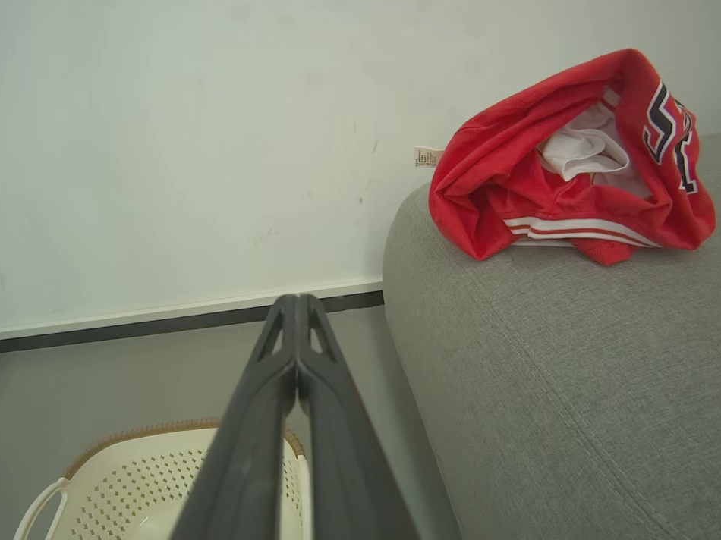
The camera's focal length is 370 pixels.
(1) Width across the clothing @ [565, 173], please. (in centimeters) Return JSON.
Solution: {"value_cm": 13.7}
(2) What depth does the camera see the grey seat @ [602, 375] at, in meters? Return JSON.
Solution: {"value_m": 0.234}
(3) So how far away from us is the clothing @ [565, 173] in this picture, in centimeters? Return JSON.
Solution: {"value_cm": 28.8}
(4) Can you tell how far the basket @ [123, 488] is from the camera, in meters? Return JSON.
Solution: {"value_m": 0.497}
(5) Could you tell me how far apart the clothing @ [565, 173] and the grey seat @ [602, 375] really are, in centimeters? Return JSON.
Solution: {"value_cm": 16.1}
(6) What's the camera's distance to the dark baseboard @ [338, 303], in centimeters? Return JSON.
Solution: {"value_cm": 81.2}
